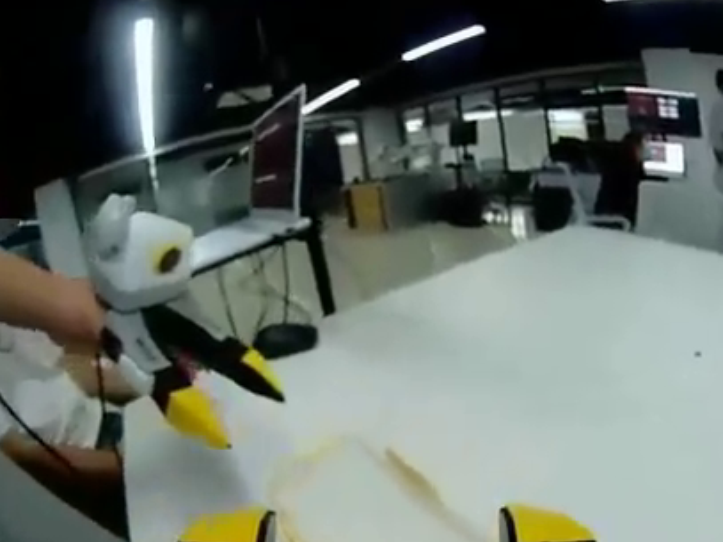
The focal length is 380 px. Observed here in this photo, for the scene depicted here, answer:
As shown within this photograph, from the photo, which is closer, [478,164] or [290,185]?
[290,185]

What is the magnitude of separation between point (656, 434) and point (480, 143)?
501.4 centimetres

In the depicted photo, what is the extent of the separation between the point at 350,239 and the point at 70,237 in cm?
386.0

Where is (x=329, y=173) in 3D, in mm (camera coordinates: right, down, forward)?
(-460, -1406, 5261)

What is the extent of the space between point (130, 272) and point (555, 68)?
5175 millimetres

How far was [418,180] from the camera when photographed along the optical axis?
479.9 cm

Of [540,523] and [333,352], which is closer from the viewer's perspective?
[540,523]

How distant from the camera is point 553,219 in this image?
3.284 metres

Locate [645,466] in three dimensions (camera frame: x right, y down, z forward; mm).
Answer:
(224, 143, 202)

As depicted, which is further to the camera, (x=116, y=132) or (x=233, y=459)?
(x=116, y=132)

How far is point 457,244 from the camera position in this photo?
3.889m

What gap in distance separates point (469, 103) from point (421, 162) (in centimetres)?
108.0

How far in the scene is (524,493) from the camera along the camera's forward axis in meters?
0.220

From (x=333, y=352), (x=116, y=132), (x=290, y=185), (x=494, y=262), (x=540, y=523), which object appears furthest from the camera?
(x=116, y=132)

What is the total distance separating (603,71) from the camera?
3.524 metres

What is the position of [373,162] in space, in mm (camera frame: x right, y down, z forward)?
(164, -1571, 5283)

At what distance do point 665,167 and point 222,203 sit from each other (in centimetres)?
481.3

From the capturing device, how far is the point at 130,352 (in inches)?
8.78

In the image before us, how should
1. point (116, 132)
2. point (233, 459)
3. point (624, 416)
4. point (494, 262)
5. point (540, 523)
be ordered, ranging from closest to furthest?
point (540, 523) < point (624, 416) < point (233, 459) < point (494, 262) < point (116, 132)

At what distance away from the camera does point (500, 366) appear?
0.389 meters

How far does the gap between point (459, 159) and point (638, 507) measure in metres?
4.994

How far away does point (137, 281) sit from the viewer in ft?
0.798

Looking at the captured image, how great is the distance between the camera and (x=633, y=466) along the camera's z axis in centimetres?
20.8
